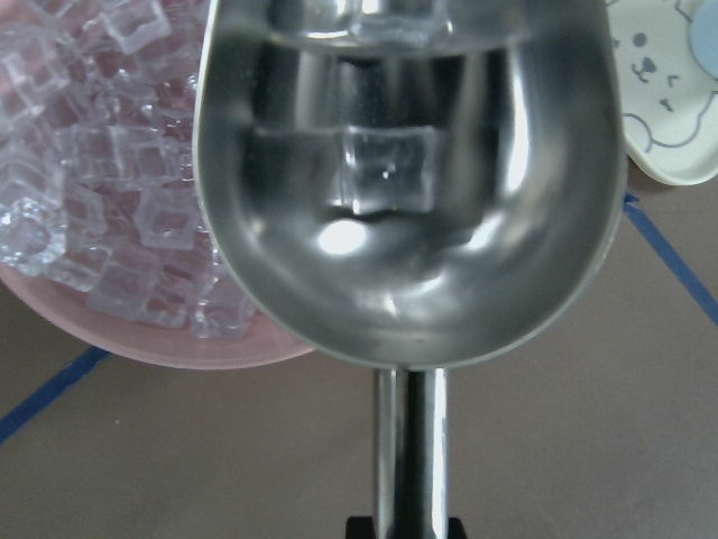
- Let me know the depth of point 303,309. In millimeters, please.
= 123
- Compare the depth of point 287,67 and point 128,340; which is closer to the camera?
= point 287,67
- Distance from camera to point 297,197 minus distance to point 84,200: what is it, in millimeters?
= -82
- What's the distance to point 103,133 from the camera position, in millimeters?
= 217
